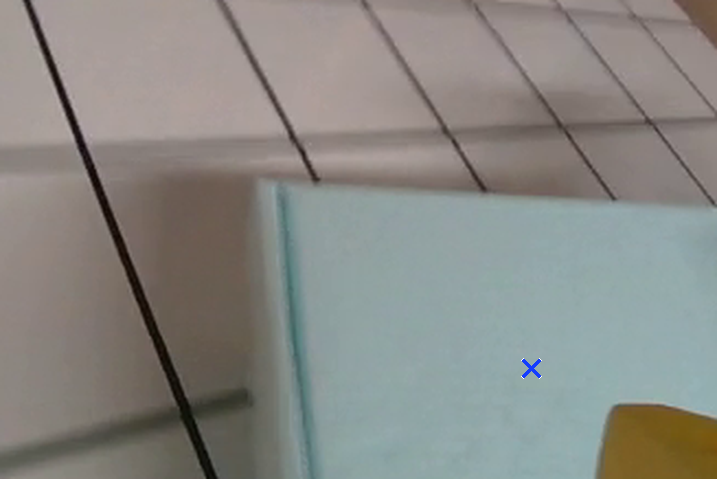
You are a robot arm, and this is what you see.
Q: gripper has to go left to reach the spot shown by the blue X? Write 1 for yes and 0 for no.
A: 0
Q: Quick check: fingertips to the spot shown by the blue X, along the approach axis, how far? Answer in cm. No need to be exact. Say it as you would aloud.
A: Eleven centimetres.
